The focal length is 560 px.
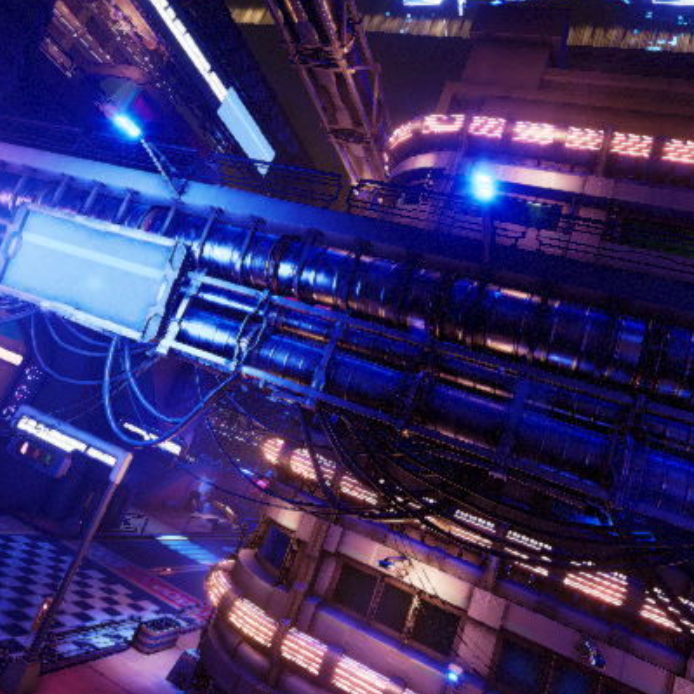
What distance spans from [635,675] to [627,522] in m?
4.17

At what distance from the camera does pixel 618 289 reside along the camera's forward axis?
41.4 ft

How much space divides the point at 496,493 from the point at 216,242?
1139cm

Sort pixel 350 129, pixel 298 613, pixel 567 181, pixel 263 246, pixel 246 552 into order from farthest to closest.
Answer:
1. pixel 350 129
2. pixel 246 552
3. pixel 567 181
4. pixel 298 613
5. pixel 263 246

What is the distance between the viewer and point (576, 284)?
12.9 m

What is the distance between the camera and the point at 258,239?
1639 centimetres

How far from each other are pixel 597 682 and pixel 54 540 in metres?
29.6

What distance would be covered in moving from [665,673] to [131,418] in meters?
33.6

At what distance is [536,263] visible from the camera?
13.4 meters

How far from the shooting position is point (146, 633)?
23806 millimetres

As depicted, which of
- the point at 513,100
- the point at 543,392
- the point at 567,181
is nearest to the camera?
the point at 543,392

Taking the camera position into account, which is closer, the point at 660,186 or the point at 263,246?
the point at 263,246

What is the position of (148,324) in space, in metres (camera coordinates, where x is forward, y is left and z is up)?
(16.12, 5.68, 0.75)

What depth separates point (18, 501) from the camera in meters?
35.3

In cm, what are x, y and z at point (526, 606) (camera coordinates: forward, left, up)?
(1612, -495, -700)

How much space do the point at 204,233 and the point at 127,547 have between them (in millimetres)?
28352

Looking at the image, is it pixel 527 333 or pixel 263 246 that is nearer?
pixel 527 333

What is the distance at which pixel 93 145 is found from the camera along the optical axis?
106 feet

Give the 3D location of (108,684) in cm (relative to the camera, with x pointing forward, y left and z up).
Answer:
(2046, 806, -1127)

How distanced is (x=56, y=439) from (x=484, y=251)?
53.3 feet

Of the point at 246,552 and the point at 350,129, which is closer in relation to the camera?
the point at 246,552

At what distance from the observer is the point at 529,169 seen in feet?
64.2

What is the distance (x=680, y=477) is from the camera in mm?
12219
